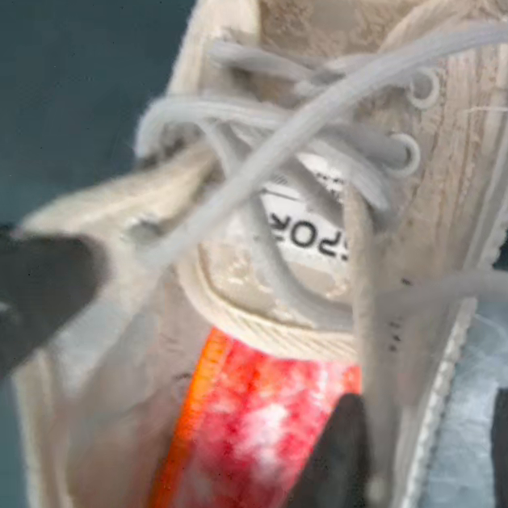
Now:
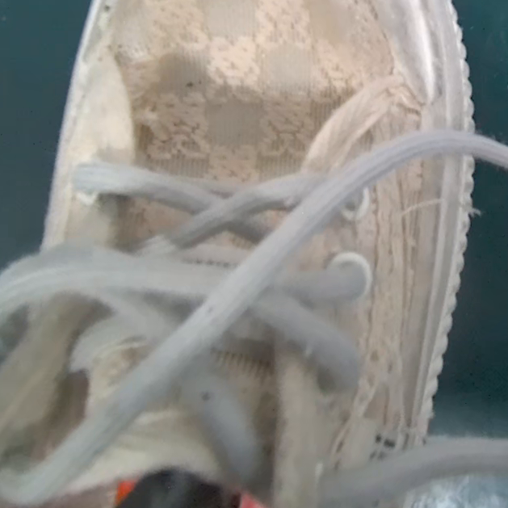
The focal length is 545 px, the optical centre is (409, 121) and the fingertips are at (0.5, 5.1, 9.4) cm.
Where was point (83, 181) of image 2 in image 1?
[214, 49]
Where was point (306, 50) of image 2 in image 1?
out of view
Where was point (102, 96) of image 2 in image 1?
out of view
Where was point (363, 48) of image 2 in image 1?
out of view
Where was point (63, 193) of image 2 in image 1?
[192, 50]
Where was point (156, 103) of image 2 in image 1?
out of view
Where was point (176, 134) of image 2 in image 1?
[287, 13]
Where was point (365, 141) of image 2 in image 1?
[434, 30]
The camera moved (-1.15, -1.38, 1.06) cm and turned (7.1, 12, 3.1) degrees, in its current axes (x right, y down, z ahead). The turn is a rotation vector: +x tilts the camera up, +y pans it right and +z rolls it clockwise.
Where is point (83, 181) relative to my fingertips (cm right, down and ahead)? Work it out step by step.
Same point in image 1: (214, 49)
Lens distortion: small, but non-square pixels can throw off triangulation
Estimated depth ≈ 11.9 cm
Right of the camera = (x - centre x) × depth / focal length = (83 - 409) × 11.9 / 545 = -7.1 cm
Down from the camera = (y - centre y) × depth / focal length = (181 - 121) × 11.9 / 545 = 1.3 cm
From the fingertips = (right, down, depth) - fingertips = (-7.1, 1.3, 11.9) - (0.5, 5.1, 9.4) = (-7.6, -3.8, 2.5) cm
Is that point where the fingertips would close? no
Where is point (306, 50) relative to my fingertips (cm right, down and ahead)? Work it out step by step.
Same point in image 1: out of view, so can't triangulate
Estimated depth ≈ 13.8 cm
Right of the camera = (x - centre x) × depth / focal length = (306 - 409) × 13.8 / 545 = -2.6 cm
Down from the camera = (y - centre y) × depth / focal length = (50 - 121) × 13.8 / 545 = -1.8 cm
From the fingertips = (right, down, depth) - fingertips = (-2.6, -1.8, 13.8) - (0.5, 5.1, 9.4) = (-3.1, -6.9, 4.4) cm
Is that point where the fingertips would close? no
